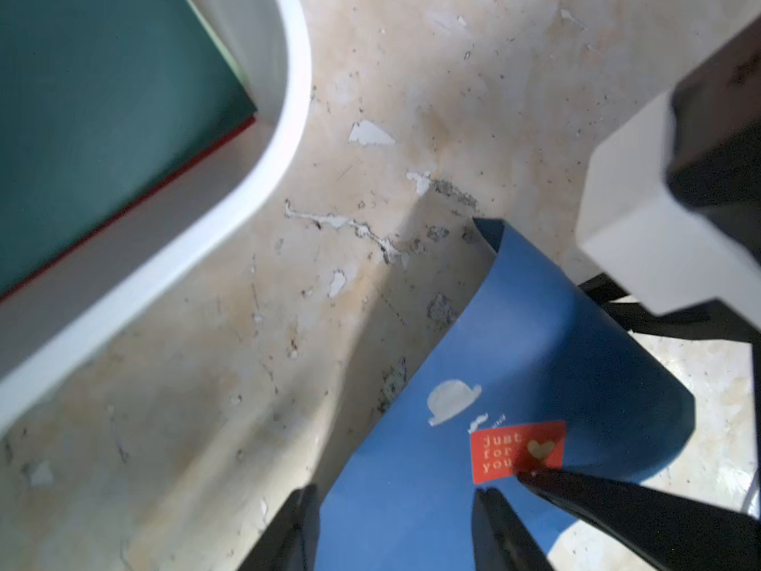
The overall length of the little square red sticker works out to 38 mm.
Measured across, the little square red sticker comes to 19 mm.
